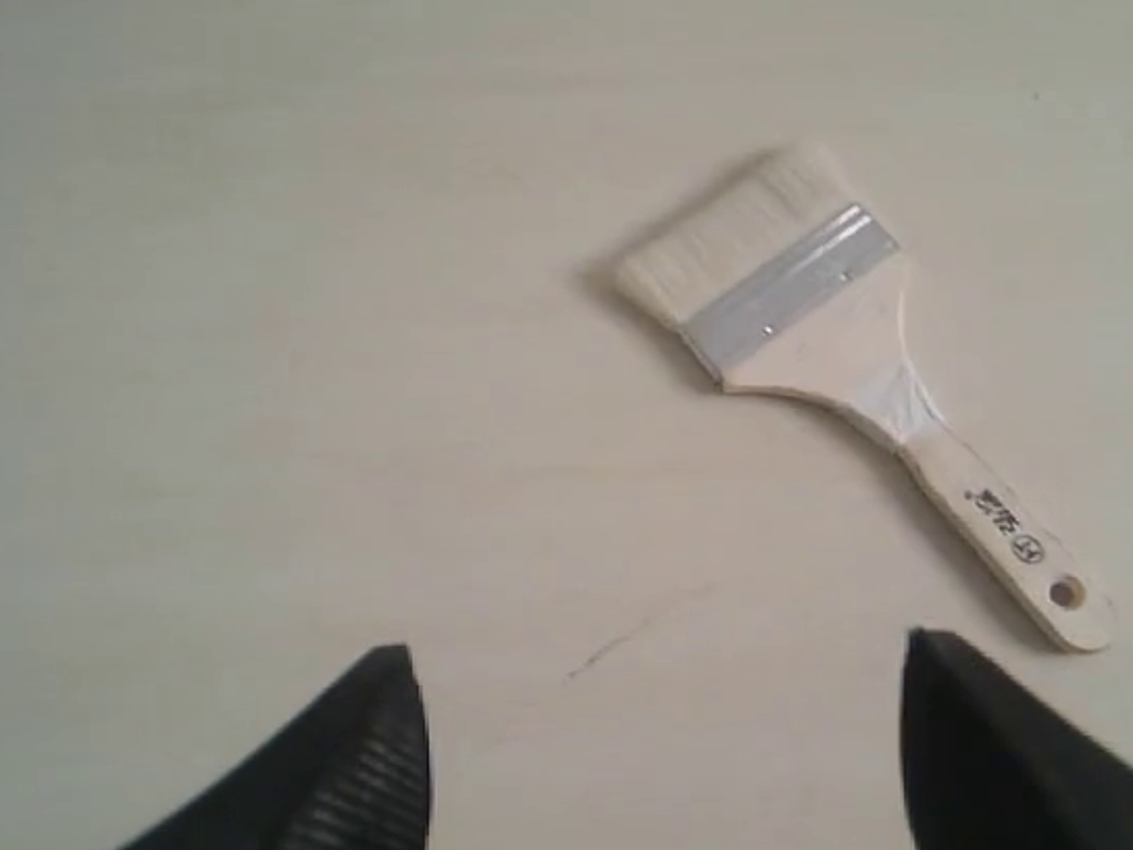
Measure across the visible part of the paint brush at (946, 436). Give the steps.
Real span ≈ 21.5 cm
Opposite edges: (700, 202), (1089, 573)
Span in the image = sqrt((1089 - 700)^2 + (573 - 202)^2) = 538 px
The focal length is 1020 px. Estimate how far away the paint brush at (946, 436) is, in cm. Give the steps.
Depth = focal length * real span / span in the image = 1020 * 21.5 / 538 = 40.8 cm
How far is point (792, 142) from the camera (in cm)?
45.0
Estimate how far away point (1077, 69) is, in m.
0.456
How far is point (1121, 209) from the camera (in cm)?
43.4
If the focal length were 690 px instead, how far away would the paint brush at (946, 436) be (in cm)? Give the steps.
Depth = focal length * real span / span in the image = 690 * 21.5 / 538 = 27.6 cm
